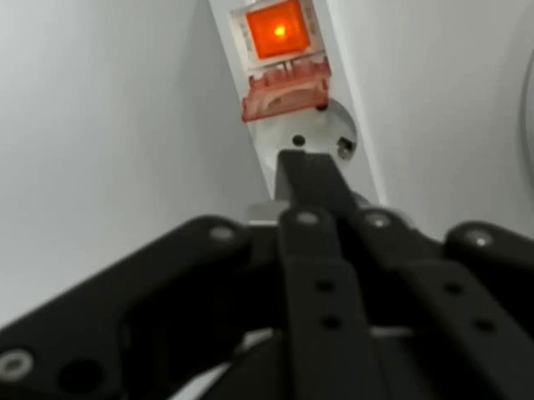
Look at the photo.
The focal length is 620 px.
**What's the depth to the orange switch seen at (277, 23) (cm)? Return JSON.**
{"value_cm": 23.6}

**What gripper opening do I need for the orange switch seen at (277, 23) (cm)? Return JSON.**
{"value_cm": 2.1}

